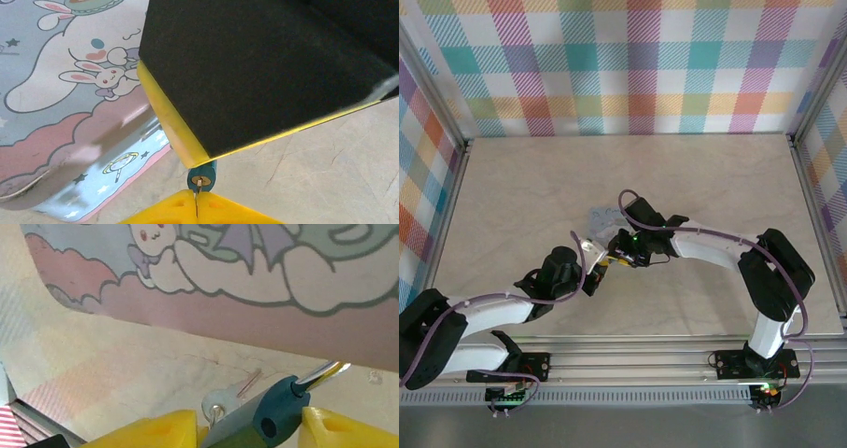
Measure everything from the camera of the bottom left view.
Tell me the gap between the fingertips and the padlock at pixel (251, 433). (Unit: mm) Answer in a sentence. From the fingertips, the distance to the padlock at pixel (251, 433) comes to 7 mm.
